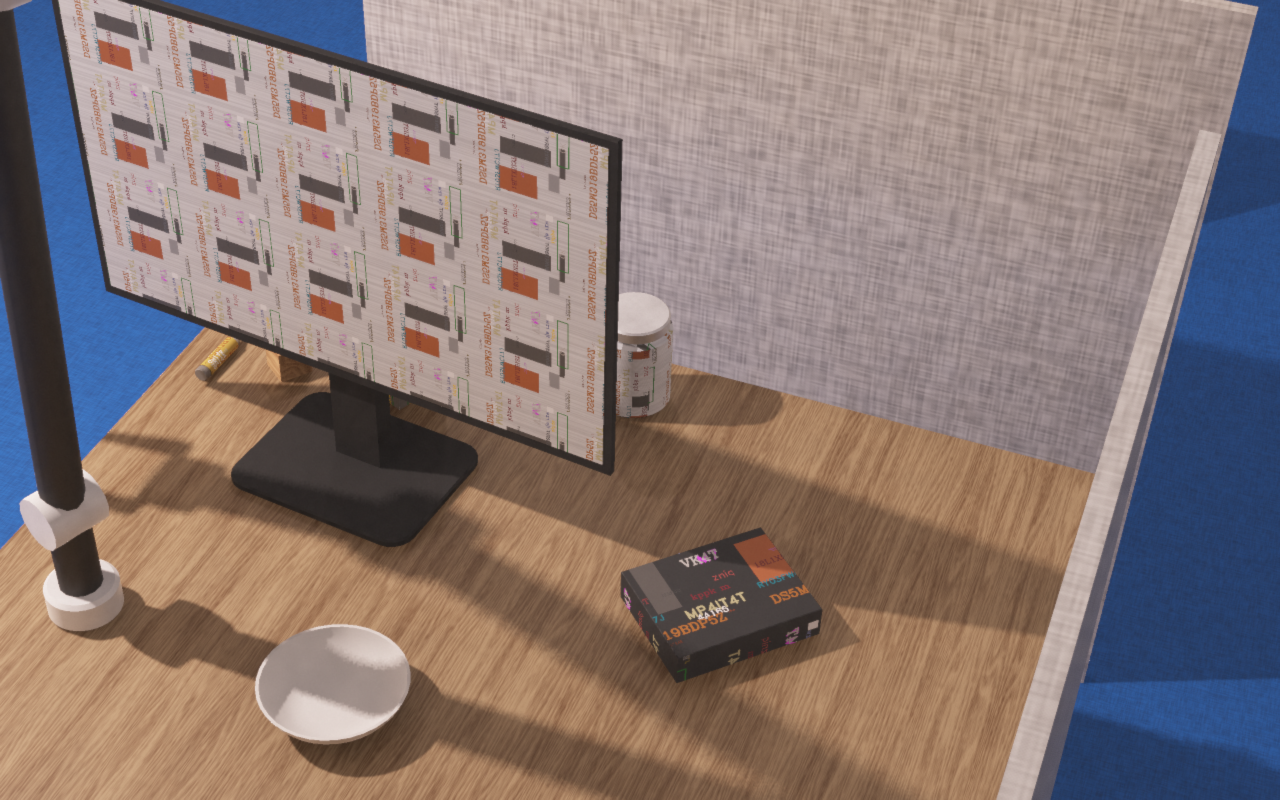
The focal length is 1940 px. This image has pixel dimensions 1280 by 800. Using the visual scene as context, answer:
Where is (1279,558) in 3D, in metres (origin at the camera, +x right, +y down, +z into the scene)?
(0.948, 0.235, 2.869)

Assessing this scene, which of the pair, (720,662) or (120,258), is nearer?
(720,662)

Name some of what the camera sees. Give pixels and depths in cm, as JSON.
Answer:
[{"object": "monitor", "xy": [354, 249], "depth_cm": 183.7}, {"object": "box", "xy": [720, 604], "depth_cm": 185.2}]

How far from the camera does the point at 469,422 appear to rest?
190.4 centimetres

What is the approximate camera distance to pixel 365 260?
183.8 cm

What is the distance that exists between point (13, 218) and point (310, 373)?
2.123 ft

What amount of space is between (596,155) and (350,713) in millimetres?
564

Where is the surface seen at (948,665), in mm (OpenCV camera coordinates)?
(295, 254, 1848)

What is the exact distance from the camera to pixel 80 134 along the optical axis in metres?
1.928

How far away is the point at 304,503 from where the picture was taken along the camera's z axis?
1.982 meters

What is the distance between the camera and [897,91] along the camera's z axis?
7.270ft

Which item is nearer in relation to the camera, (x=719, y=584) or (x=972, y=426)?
(x=719, y=584)

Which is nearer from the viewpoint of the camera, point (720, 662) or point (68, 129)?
point (720, 662)

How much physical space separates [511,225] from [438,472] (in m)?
0.391

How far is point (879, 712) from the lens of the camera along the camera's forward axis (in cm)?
180.1

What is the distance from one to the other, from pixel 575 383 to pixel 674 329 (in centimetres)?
76.3

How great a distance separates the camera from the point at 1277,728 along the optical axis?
2.616m

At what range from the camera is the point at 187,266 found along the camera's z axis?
1.968 metres
